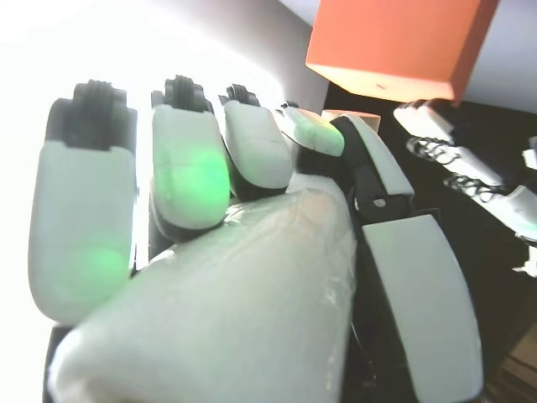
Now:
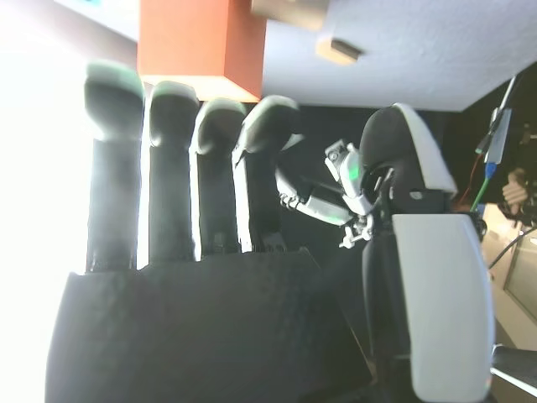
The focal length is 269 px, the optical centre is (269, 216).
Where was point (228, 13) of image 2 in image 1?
out of view
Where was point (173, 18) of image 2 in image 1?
out of view
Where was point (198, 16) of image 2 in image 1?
out of view
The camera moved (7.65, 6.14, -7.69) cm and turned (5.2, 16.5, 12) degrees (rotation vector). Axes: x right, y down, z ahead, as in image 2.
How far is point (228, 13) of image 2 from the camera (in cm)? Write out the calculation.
Same point in image 1: out of view, so can't triangulate
Estimated depth ≈ 23.4 cm
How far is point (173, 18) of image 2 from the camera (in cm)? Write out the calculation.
Same point in image 1: out of view, so can't triangulate
Estimated depth ≈ 24.6 cm
